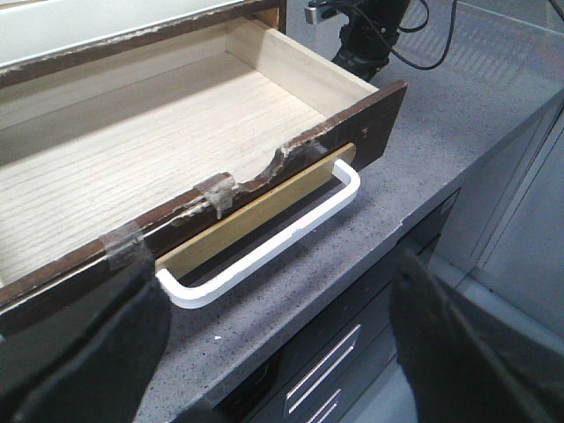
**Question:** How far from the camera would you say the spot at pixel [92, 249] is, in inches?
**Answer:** About 8.5 inches.

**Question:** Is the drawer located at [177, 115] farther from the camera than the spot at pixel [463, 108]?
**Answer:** no

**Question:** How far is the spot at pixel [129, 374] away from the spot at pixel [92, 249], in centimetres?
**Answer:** Somewhere around 13.5 centimetres.

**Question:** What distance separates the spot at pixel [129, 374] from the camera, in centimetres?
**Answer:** 9.5 centimetres.

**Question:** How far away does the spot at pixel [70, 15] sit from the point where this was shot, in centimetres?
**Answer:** That's 30.6 centimetres.

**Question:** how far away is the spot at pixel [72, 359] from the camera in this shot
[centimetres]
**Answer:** Approximately 7.6 centimetres.

